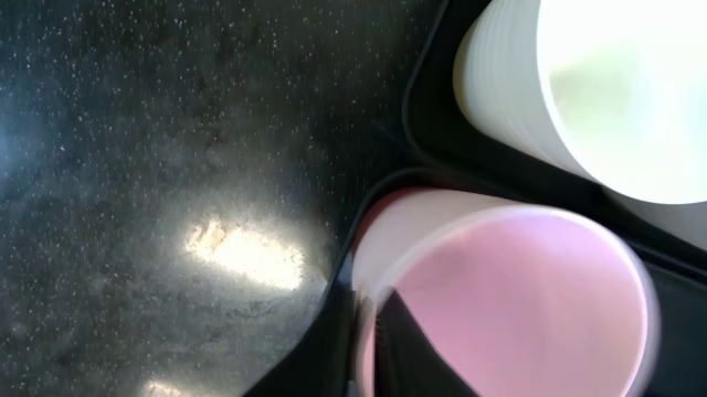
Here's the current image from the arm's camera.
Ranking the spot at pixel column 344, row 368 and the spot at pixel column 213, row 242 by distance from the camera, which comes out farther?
The spot at pixel column 213, row 242.
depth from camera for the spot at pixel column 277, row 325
It's about 0.172 metres away.
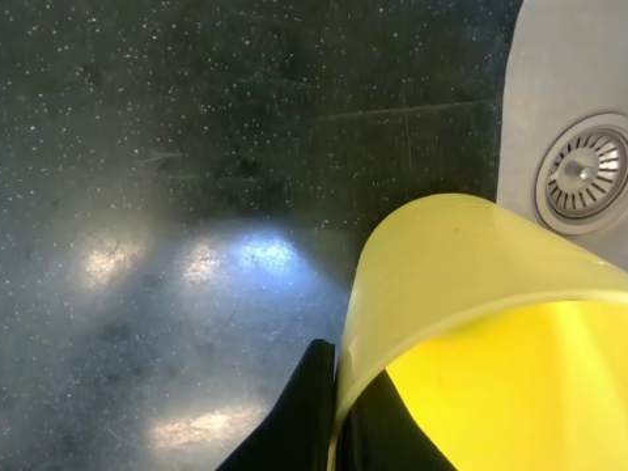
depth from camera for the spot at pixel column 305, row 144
It's about 0.129 metres away.
